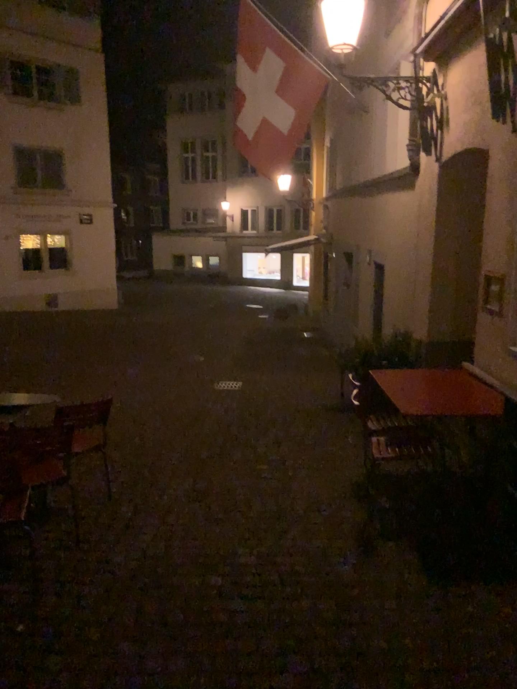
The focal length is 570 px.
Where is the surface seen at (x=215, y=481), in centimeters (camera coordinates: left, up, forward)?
(32, -109, 430)

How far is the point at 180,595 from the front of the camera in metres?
2.79

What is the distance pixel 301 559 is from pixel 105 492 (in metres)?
1.67

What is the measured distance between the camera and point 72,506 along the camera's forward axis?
3.84m

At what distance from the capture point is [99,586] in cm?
287

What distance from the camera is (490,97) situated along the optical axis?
3938 mm

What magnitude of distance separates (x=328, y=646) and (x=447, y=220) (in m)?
3.59

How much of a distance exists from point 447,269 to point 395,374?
42.6 inches

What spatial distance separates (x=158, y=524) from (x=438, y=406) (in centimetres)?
198

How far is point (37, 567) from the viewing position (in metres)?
3.00

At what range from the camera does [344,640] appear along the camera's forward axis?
7.89 feet

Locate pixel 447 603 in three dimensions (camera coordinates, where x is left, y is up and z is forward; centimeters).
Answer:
(-88, -124, 266)

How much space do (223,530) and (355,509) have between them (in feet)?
2.91

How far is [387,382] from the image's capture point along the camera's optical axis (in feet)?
14.4

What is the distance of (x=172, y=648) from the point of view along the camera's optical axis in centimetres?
237

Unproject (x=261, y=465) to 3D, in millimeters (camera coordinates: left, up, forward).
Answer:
(-31, -1043, 4637)

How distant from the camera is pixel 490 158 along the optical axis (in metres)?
4.34
